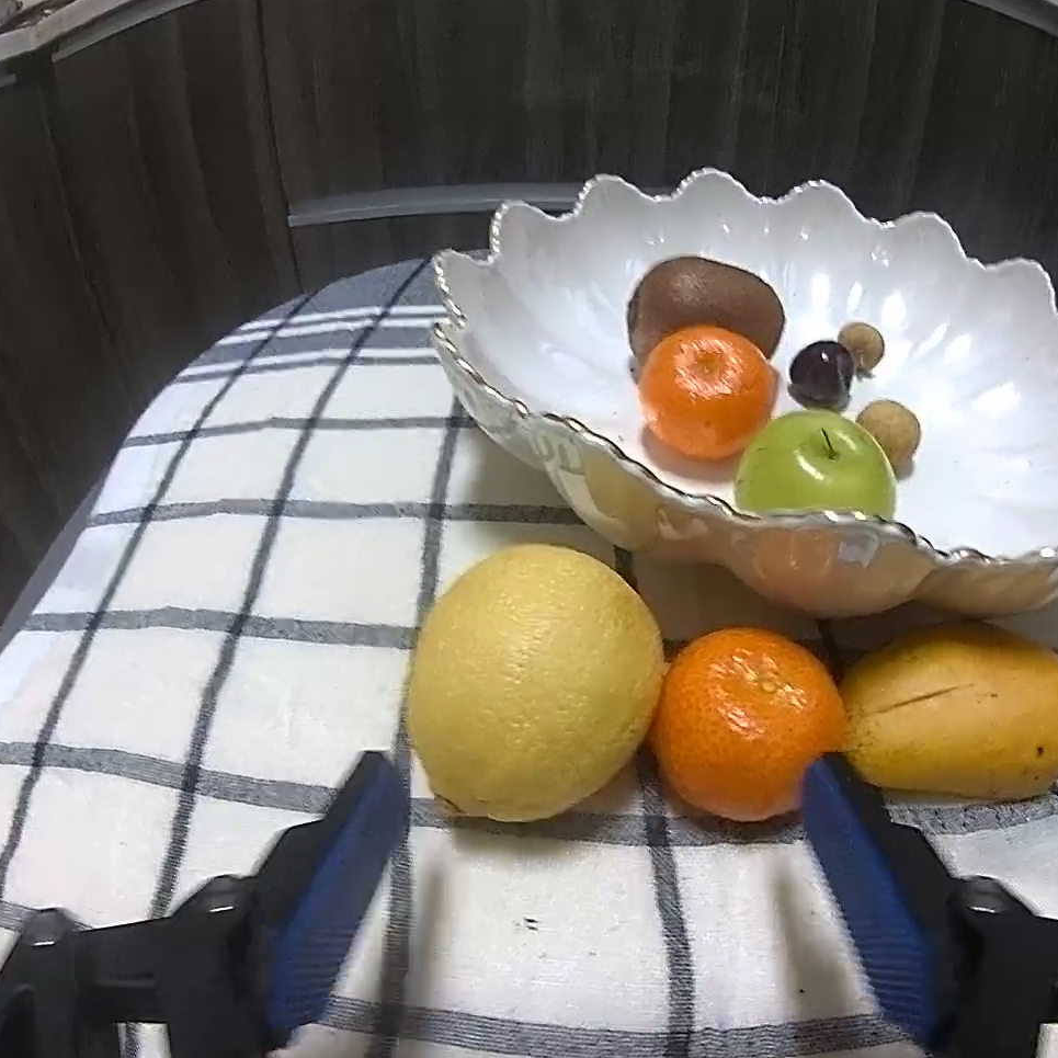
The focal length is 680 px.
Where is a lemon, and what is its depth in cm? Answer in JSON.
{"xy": [539, 653], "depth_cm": 13.1}
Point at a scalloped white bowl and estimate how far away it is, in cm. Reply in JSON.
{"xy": [1038, 480], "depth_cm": 22.9}
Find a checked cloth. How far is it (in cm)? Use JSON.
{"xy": [600, 1030], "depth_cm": 12.0}
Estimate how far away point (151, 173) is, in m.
0.619
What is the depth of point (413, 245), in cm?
73.7
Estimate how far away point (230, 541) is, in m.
0.214
